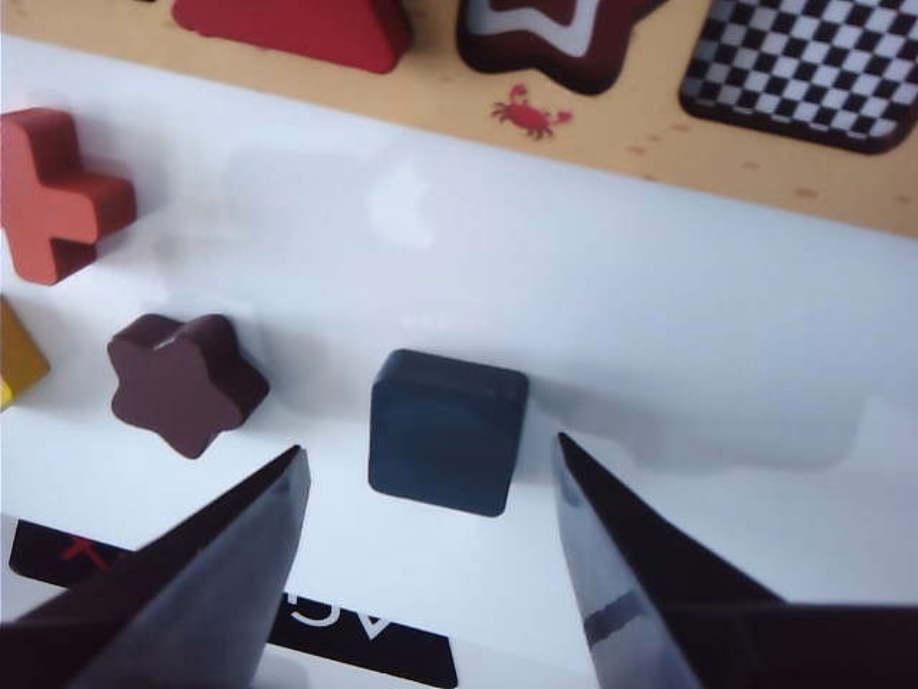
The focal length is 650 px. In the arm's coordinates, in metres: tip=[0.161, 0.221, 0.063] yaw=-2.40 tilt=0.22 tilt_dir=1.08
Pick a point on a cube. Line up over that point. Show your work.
Cube: pixel (446, 431)
Spot straight below the gripper: (432, 448)
Offset right in the image ≈ 0.003 m
Offset up in the image ≈ 0.005 m
Image right, in the arm's axes = (cos(yaw), sin(yaw)) = (cos(-2.40), sin(-2.40)) = (-0.737, -0.675)
Image up, in the arm's axes = (-sin(yaw), cos(yaw)) = (0.675, -0.737)
Move = offset right × image right + offset up × image up = 0.003 × (-0.737, -0.675) + 0.005 × (0.675, -0.737) = (0.001, -0.006) m
Goal = tip + move = (0.161, 0.221) + (0.001, -0.006) = (0.162, 0.215) m
Length of the move = √(0.001² + (-0.006)²) = 0.006 m
Lined up before the move (within 0.02 m)? 0.006 < 0.02, so yes
